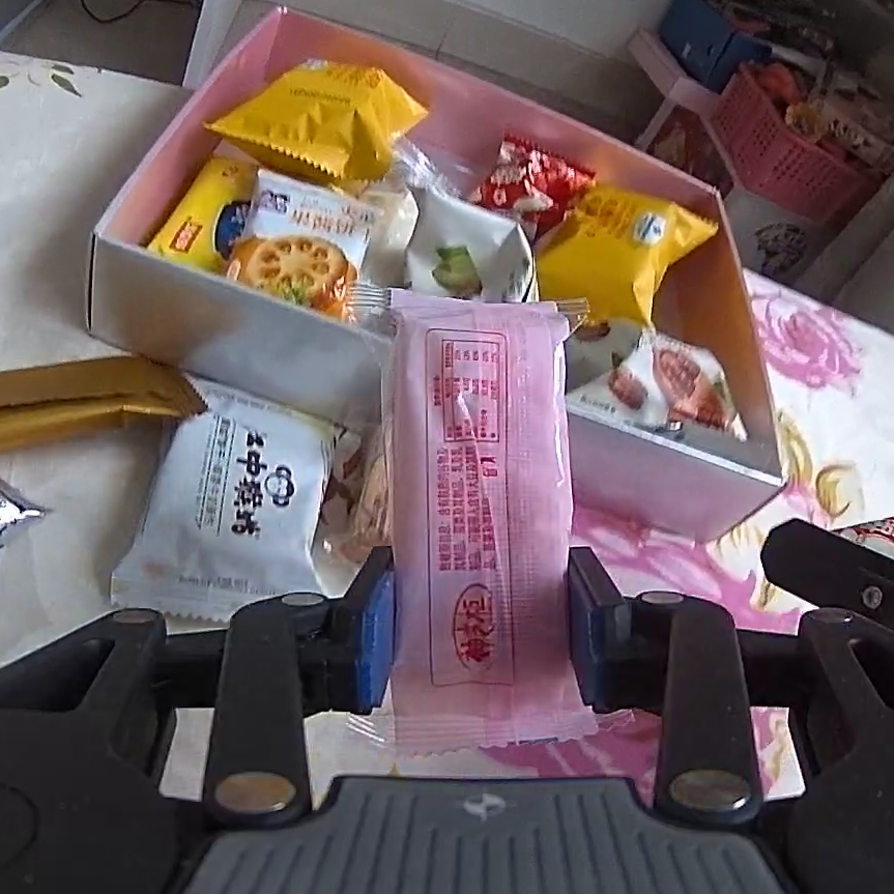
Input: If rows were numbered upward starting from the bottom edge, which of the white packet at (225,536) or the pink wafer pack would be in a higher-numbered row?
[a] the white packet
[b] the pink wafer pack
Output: b
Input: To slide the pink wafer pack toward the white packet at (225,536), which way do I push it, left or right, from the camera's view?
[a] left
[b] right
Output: a
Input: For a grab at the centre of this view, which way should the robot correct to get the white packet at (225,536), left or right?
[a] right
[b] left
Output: b
